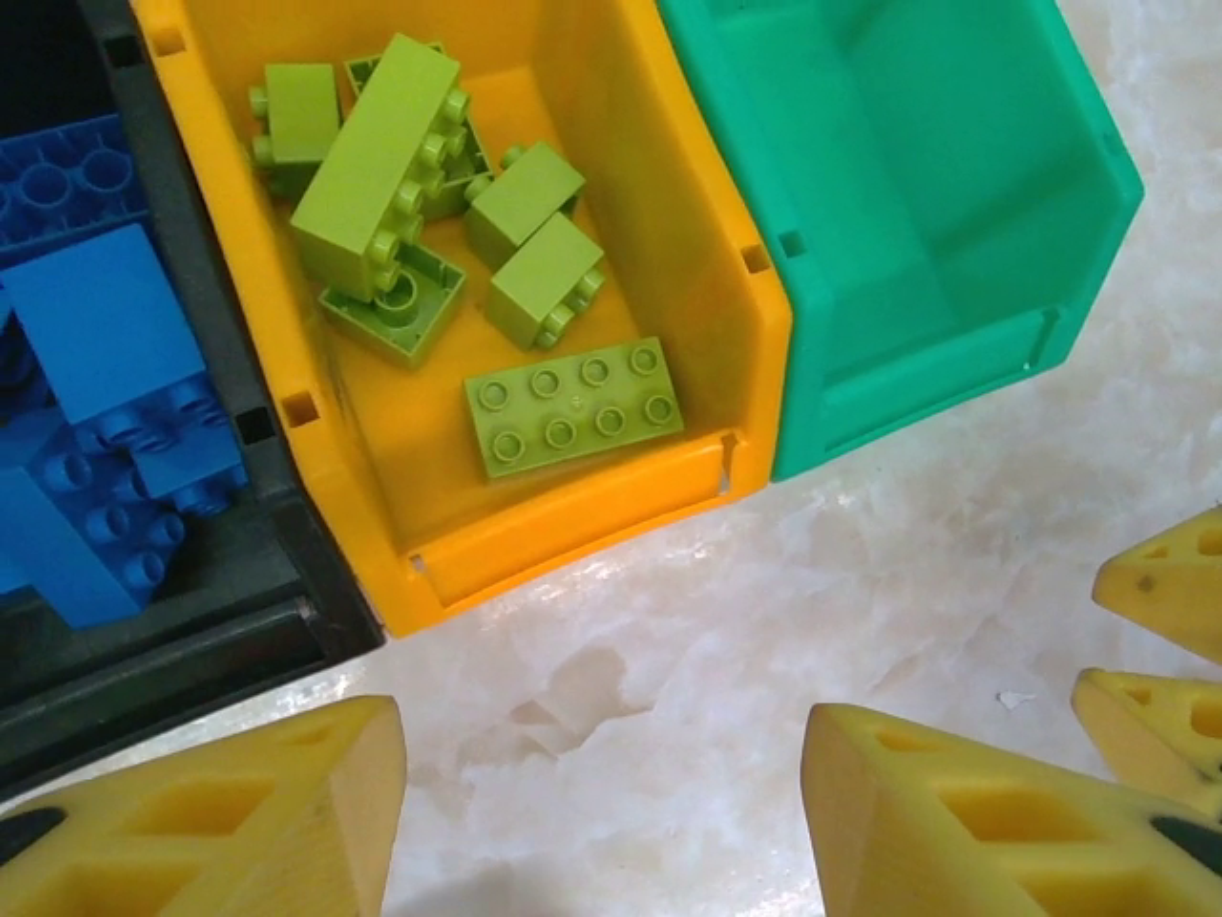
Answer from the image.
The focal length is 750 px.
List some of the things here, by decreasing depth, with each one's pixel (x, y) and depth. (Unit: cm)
1. green plastic bin: [942, 193], 27.1 cm
2. lime green toy brick: [464, 167], 23.8 cm
3. orange plastic bin: [384, 451], 23.6 cm
4. lime green toy brick: [545, 413], 22.9 cm
5. lime green toy brick: [405, 321], 22.7 cm
6. lime green toy brick: [535, 184], 22.7 cm
7. black plastic bin: [260, 595], 22.5 cm
8. lime green toy brick: [554, 277], 22.4 cm
9. lime green toy brick: [296, 104], 21.5 cm
10. blue toy brick: [75, 182], 20.8 cm
11. blue toy brick: [201, 472], 19.5 cm
12. lime green toy brick: [367, 197], 18.9 cm
13. blue toy brick: [83, 532], 17.5 cm
14. blue toy brick: [107, 331], 16.7 cm

